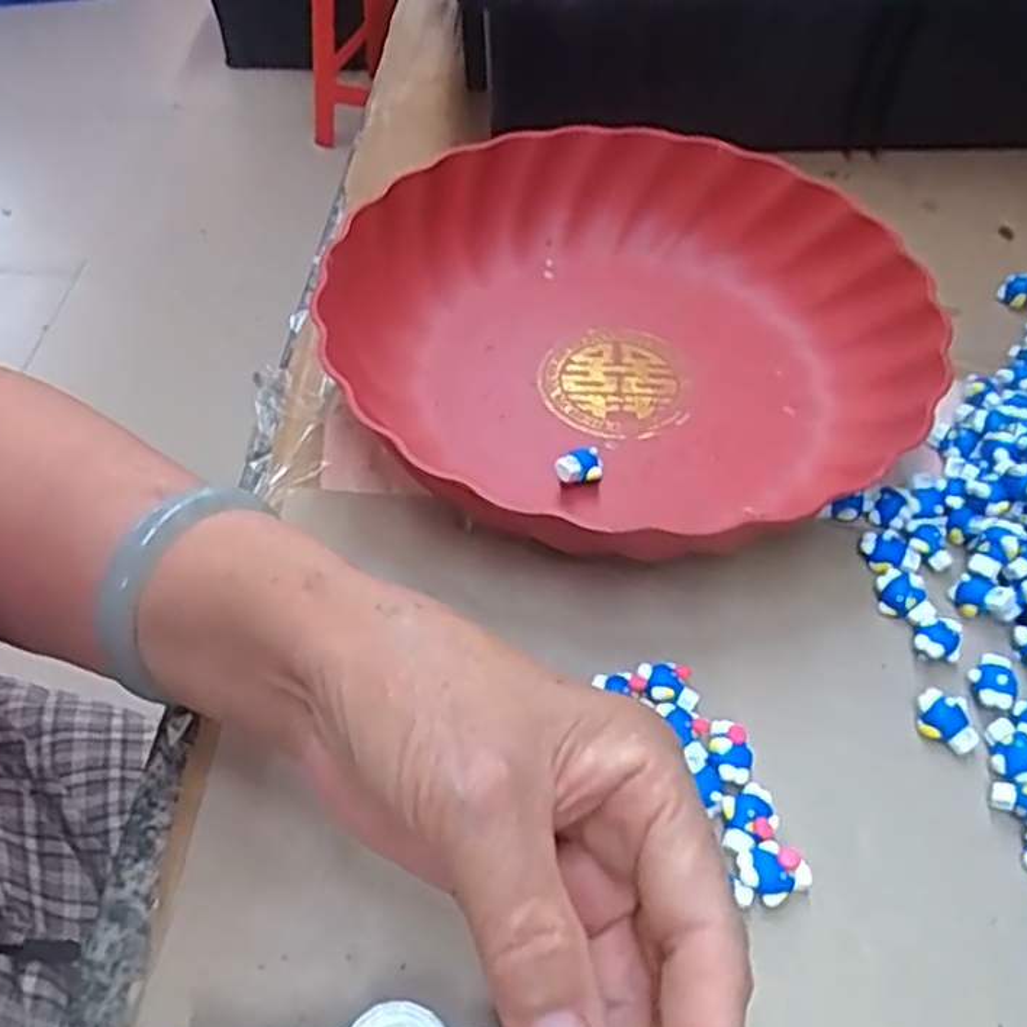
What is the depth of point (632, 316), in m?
0.36
